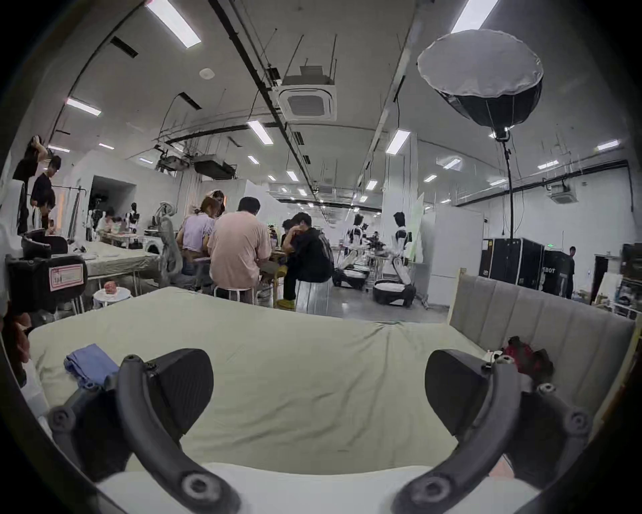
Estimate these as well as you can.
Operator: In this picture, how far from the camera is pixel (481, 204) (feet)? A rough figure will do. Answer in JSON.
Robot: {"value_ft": 20}
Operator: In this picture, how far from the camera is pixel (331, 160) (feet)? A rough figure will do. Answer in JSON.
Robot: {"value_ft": 26}
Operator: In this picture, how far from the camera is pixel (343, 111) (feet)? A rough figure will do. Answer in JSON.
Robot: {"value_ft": 16}
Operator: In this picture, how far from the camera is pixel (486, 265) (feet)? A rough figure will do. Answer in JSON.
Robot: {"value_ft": 11}
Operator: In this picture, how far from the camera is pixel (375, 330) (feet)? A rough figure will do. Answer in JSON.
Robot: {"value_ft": 3}
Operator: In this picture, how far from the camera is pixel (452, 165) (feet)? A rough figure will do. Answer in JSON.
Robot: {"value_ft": 19}
